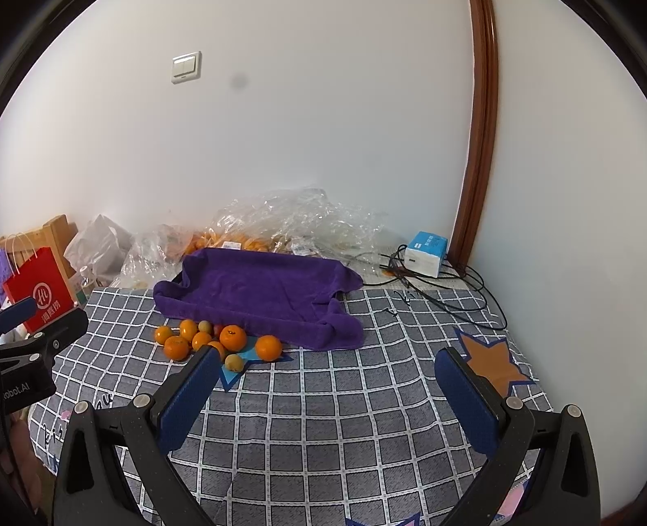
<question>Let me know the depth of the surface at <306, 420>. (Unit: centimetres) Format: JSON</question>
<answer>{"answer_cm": 26.6}</answer>
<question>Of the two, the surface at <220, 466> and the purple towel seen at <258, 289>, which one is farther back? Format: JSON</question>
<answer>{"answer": "purple towel seen at <258, 289>"}</answer>
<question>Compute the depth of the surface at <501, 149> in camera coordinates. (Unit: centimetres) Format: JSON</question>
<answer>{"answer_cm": 48.6}</answer>
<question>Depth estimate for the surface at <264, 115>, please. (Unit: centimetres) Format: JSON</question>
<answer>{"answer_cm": 54.3}</answer>
